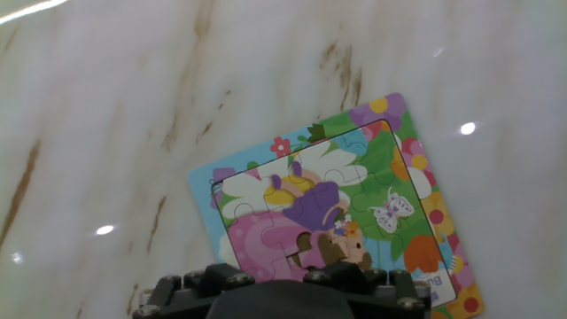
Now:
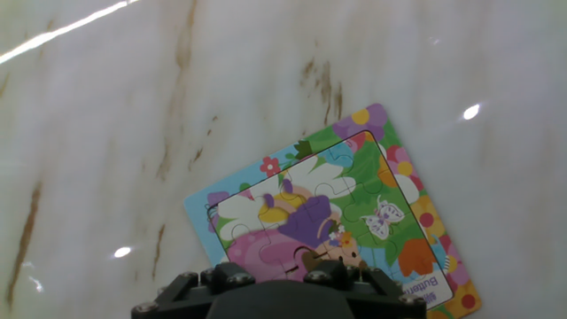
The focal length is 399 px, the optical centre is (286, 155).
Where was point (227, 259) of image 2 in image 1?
[227, 238]
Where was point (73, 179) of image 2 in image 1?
[75, 141]
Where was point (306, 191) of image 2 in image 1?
[315, 176]
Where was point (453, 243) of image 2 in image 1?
[461, 243]
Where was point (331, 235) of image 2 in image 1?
[337, 223]
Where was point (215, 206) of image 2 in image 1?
[220, 182]
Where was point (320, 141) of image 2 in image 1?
[334, 126]
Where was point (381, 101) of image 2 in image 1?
[401, 91]
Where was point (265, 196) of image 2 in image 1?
[272, 177]
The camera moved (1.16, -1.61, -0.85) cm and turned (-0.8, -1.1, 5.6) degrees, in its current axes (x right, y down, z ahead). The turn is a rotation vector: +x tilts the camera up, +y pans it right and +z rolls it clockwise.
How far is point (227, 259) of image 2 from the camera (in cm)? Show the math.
Match in image 1: (227, 238)
Lens distortion: small
Corrected for the turn = (227, 238) rotated by (0.8, 1.1, -5.6) degrees = (243, 237)
Shift in y = 237 - 259 = -22 px
Pixels from centre = 237 - 155 = 82 px
Depth = (focal length * move down - pixels from centre * move ahead) / shift = (399 * (-1.61) - 82 * (-0.85)) / (-22) = (-642.39 - (-69.7)) / (-22) = -572.69 / (-22) = 26.0 cm
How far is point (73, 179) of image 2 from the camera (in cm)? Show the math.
Match in image 1: (75, 141)
Lens distortion: small
Corrected for the turn = (75, 141) rotated by (0.8, 1.1, -5.6) degrees = (84, 156)
Shift in y = 156 - 179 = -23 px
Pixels from centre = 156 - 155 = 1 px
Depth = (focal length * move down - pixels from centre * move ahead) / shift = (399 * (-1.61) - 1 * (-0.85)) / (-23) = (-642.39 - (-0.85)) / (-23) = -641.54 / (-23) = 27.9 cm
